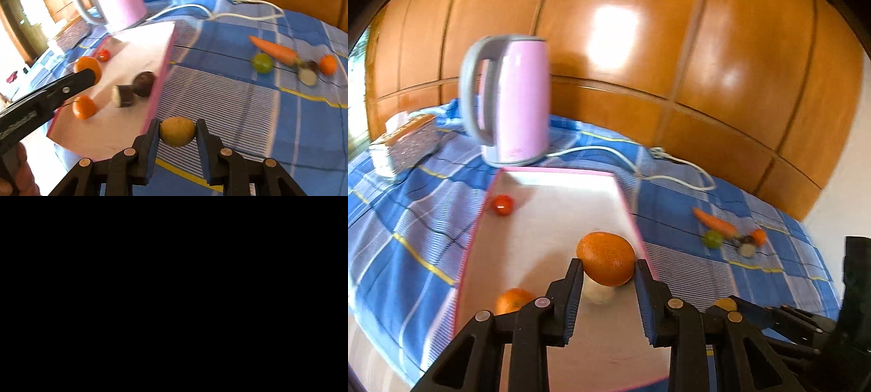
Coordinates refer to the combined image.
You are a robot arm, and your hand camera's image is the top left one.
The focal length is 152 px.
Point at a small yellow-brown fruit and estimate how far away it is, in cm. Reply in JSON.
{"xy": [177, 131], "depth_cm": 10.6}
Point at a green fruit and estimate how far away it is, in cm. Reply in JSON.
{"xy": [262, 63], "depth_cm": 20.5}
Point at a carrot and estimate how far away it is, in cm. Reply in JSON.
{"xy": [272, 50], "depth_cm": 22.6}
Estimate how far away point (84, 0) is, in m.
0.687
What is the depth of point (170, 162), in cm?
15.5
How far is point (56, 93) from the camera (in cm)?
9.1
